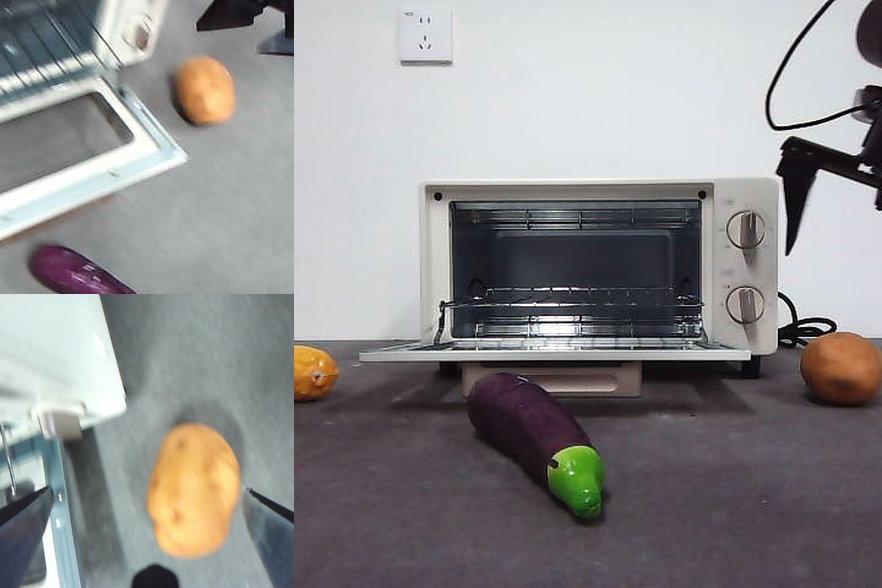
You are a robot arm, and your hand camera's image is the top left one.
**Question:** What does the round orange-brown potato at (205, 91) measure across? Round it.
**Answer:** Approximately 7 centimetres.

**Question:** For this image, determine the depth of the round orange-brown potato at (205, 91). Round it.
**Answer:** Depth: 63 centimetres.

